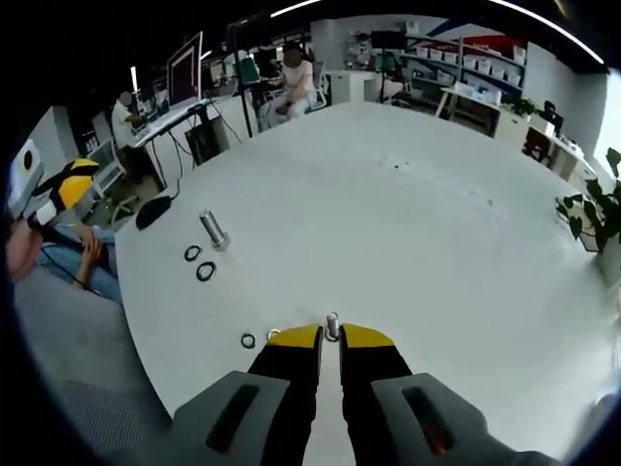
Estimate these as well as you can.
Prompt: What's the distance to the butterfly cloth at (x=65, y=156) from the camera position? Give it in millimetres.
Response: Not visible

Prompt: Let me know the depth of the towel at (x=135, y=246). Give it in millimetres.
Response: No towel visible

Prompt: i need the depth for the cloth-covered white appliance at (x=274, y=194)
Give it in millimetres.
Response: Cloth-covered white appliance not found

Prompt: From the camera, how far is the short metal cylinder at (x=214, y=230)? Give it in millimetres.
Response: 277 millimetres

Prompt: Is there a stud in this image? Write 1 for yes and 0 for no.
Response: 1

